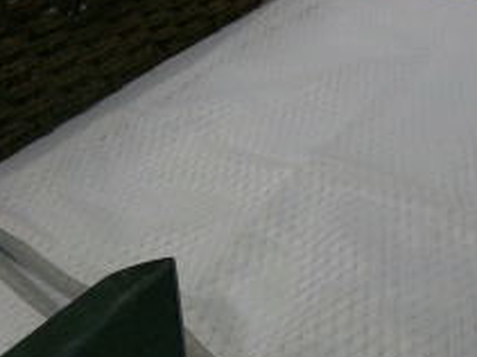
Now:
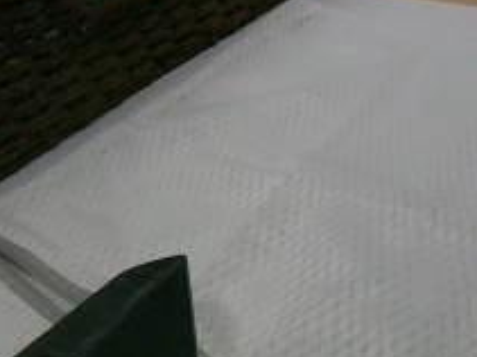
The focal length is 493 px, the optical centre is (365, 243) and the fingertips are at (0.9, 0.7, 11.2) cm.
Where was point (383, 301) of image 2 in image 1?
[399, 304]
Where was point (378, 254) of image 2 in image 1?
[393, 253]
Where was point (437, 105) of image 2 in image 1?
[451, 100]
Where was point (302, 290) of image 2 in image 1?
[313, 290]
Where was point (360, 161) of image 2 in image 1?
[373, 156]
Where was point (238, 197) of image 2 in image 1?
[245, 190]
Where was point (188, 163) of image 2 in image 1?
[192, 153]
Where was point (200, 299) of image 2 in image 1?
[205, 297]
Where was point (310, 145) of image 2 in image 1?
[320, 138]
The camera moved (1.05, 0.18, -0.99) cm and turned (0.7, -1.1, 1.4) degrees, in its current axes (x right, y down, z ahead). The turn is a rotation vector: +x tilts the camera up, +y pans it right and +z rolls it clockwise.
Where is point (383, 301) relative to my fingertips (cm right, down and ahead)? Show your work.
Match in image 1: (399, 304)
Lens distortion: small
With the camera's turn undone = (399, 304) rotated by (-0.7, 1.1, -1.4) degrees = (410, 309)
Shift in x = 410 - 383 = 27 px
Pixels from centre = 410 - 365 = 45 px
Depth = (focal length * move right - pixels from centre * move ahead) / shift = (493 * 1.05 - 45 * (-0.99)) / 27 = (517.65 - (-44.55)) / 27 = 562.2 / 27 = 20.8 cm
Right of the camera = (x - centre x) * depth / focal length = (383 - 365) * 20.8 / 493 = 0.8 cm
Down from the camera = (y - centre y) * depth / focal length = (301 - 243) * 20.8 / 493 = 2.4 cm
From the fingertips = (right, down, depth) - fingertips = (0.8, 2.4, 20.8) - (0.9, 0.7, 11.2) = (-0.1, 1.7, 9.6) cm
Is that point where the fingertips would close? no
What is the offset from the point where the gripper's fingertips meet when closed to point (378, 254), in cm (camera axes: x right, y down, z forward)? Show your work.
Match in image 1: (393, 253)
Lens distortion: small
With the camera's turn undone = (393, 253) rotated by (-0.7, 1.1, -1.4) degrees = (403, 258)
Shift in x = 403 - 378 = 25 px
Pixels from centre = 403 - 365 = 38 px
Depth = (focal length * move right - pixels from centre * move ahead) / shift = (493 * 1.05 - 38 * (-0.99)) / 25 = (517.65 - (-37.62)) / 25 = 555.27 / 25 = 22.2 cm
Right of the camera = (x - centre x) * depth / focal length = (378 - 365) * 22.2 / 493 = 0.6 cm
Down from the camera = (y - centre y) * depth / focal length = (254 - 243) * 22.2 / 493 = 0.5 cm
From the fingertips = (right, down, depth) - fingertips = (0.6, 0.5, 22.2) - (0.9, 0.7, 11.2) = (-0.3, -0.2, 11.0) cm
Is that point where the fingertips would close? no
